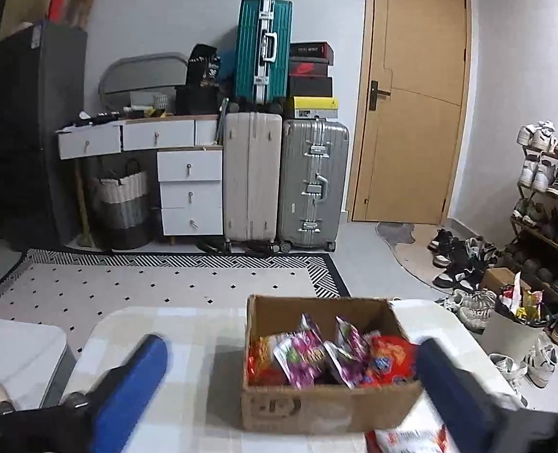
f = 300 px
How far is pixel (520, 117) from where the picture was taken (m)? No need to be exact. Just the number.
1.83

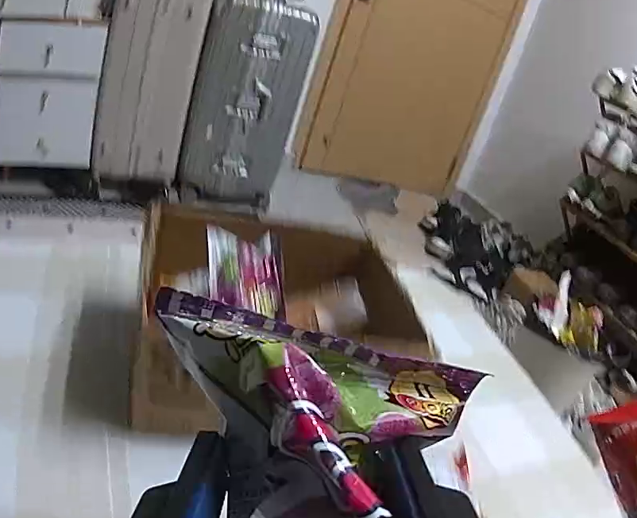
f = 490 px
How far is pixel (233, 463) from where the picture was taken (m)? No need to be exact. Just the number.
0.11

